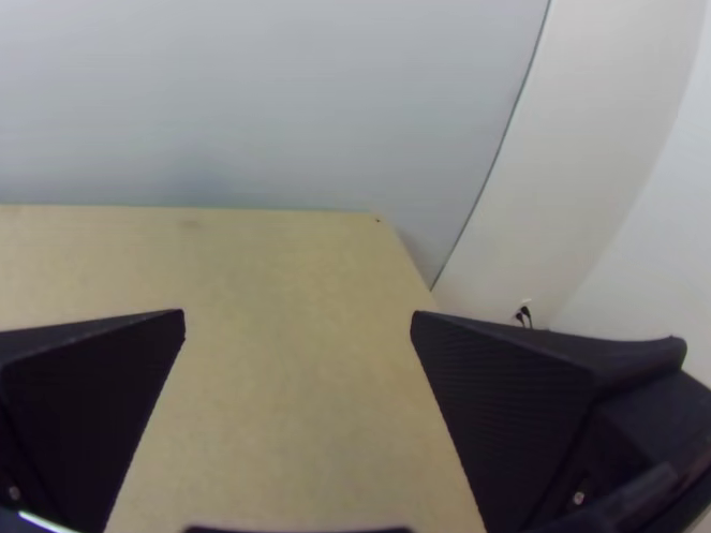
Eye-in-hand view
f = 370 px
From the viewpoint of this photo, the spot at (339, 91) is 0.512 metres away.
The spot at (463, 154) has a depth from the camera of 0.687 metres.
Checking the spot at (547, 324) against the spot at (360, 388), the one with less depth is the spot at (360, 388).
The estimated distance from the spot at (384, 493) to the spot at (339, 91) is 0.522 metres.
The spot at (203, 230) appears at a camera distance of 0.472 metres.
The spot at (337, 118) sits 0.542 metres from the camera.
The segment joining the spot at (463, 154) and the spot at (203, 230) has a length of 0.507 metres.
